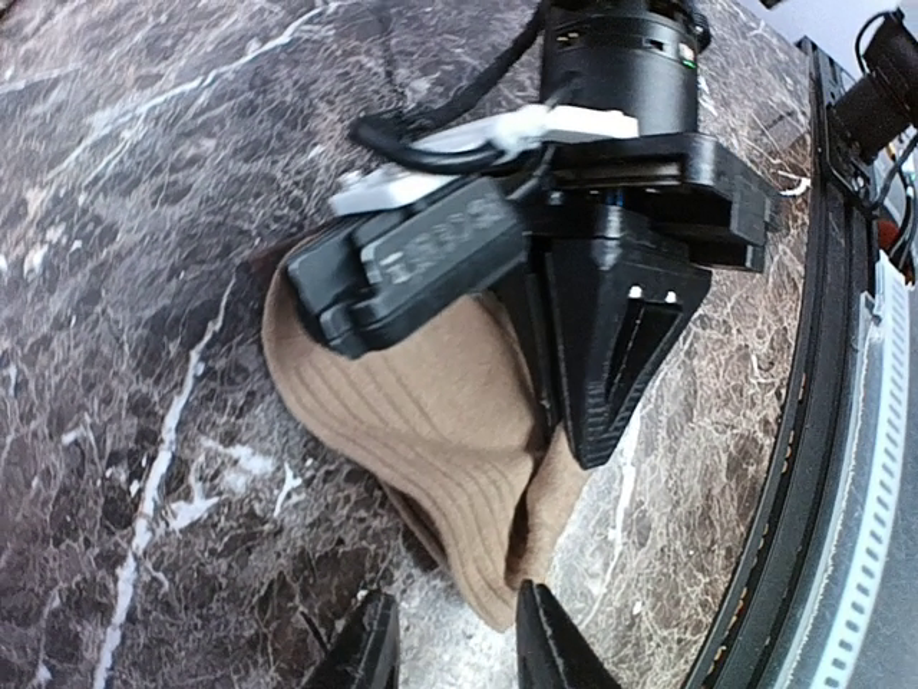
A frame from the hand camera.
| forward end effector travel left to the fabric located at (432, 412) (centimeters) | 8.2 |
| the fabric offset left or right of the fingertips (centimeters) | 0.7 to the left |
